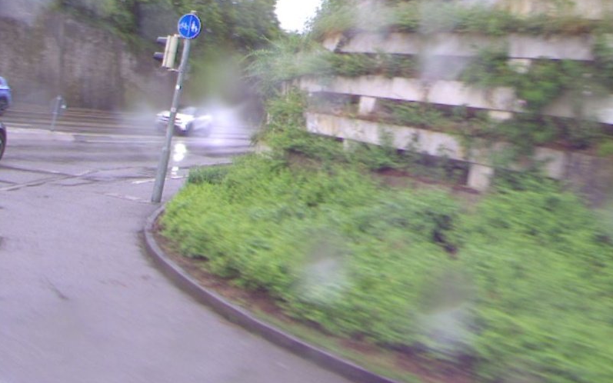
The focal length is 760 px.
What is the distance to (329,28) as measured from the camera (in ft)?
36.0

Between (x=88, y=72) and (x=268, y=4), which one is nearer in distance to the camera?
(x=88, y=72)

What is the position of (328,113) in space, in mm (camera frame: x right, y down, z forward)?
(311, -1030, 10392)

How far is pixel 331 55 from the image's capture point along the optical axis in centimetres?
1078

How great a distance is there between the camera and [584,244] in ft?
20.0

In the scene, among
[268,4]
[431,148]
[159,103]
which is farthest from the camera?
[268,4]

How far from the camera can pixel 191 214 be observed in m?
8.60

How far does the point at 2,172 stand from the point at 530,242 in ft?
38.7

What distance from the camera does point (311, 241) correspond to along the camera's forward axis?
686 centimetres

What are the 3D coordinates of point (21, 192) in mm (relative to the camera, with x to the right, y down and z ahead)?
(-4417, -12, 12586)

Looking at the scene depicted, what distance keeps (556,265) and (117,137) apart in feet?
93.4

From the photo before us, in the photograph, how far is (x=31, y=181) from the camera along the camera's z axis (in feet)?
47.0

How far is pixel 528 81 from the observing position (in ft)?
24.3

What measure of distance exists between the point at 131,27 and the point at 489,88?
4411cm

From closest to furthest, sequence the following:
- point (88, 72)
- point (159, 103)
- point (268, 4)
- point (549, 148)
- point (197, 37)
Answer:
point (549, 148)
point (197, 37)
point (88, 72)
point (159, 103)
point (268, 4)

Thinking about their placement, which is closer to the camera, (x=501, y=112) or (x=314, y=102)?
(x=501, y=112)

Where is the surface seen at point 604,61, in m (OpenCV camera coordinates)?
(2.86, -1.19, 6.94)

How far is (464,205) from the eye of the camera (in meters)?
7.12

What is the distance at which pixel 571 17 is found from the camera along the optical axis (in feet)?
24.4

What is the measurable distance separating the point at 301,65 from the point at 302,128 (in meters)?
1.81

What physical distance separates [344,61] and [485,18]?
2528 millimetres

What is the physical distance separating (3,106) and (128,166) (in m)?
13.1
